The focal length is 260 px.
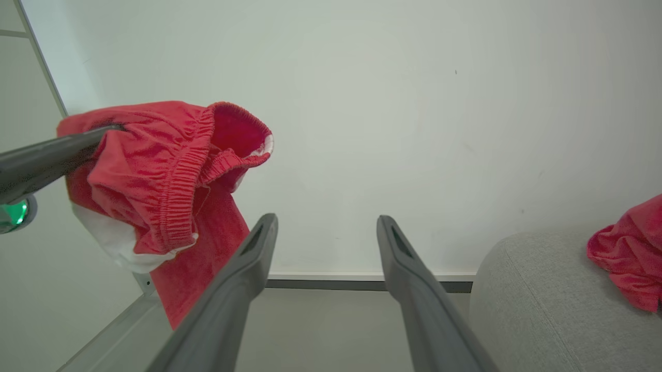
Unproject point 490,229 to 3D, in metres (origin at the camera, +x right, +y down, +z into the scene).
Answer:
(0.409, 0.060, 0.636)

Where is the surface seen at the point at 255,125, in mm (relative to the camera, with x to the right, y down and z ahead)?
(-66, -71, 220)

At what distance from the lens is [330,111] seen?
2.005 ft

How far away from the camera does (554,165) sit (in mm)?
541

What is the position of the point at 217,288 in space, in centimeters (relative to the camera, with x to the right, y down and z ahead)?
(-3.2, 2.4, 7.2)

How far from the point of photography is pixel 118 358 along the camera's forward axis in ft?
2.392

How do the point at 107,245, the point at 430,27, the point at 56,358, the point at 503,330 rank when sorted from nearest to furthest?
the point at 107,245 → the point at 503,330 → the point at 430,27 → the point at 56,358

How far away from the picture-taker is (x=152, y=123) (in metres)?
0.176

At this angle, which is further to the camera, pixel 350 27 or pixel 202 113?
pixel 350 27

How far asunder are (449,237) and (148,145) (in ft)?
2.245

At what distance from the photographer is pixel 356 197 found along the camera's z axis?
0.688 meters

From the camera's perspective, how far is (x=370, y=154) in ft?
2.069

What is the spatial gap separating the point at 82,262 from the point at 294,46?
82.9 centimetres

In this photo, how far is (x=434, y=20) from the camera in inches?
19.21

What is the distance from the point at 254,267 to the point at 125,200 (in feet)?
0.418

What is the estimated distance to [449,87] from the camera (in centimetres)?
53.1

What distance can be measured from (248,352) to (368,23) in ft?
2.809

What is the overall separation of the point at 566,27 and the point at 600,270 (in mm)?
459

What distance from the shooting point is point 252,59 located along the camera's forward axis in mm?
601

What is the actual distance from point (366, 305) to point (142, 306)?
0.780 meters

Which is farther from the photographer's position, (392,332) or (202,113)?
(392,332)

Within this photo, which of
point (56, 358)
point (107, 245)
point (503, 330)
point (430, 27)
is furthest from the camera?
point (56, 358)

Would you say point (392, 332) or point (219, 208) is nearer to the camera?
point (219, 208)
